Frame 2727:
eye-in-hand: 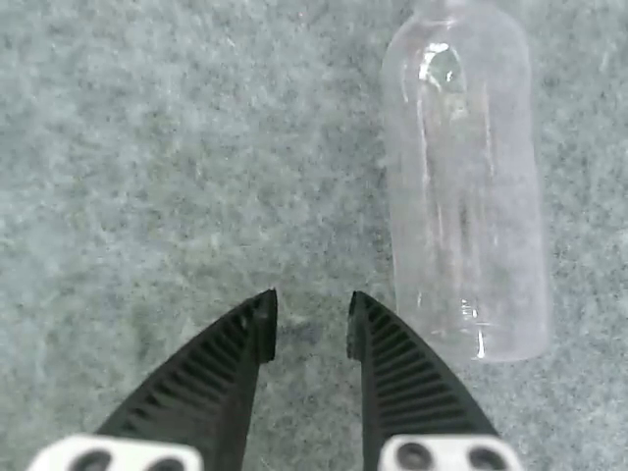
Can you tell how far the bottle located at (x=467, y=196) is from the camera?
About 152 millimetres from the camera.
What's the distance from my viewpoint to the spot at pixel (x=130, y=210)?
It's roughly 126 millimetres from the lens.
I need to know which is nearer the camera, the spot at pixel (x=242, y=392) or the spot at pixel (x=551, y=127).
The spot at pixel (x=242, y=392) sits closer.
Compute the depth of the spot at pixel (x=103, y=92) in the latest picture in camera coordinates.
127 millimetres from the camera.
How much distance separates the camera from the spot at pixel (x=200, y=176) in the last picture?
About 131 millimetres from the camera.
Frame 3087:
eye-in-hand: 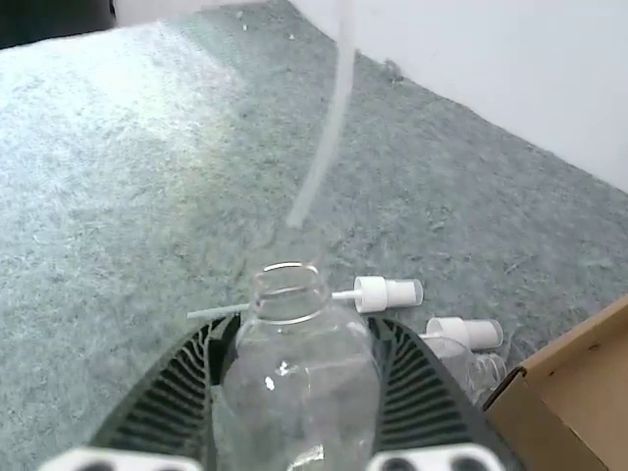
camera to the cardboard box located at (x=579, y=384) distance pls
Estimated at 267 millimetres.
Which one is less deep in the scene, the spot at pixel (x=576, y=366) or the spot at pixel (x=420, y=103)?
It's the spot at pixel (x=576, y=366).
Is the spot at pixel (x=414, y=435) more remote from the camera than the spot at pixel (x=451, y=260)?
nope
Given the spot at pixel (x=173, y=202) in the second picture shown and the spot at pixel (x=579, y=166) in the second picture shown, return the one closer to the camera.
It's the spot at pixel (x=173, y=202) in the second picture shown.
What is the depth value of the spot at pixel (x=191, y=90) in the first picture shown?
Close to 133 millimetres.
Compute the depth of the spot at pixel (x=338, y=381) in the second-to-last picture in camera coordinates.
Approximately 136 millimetres.
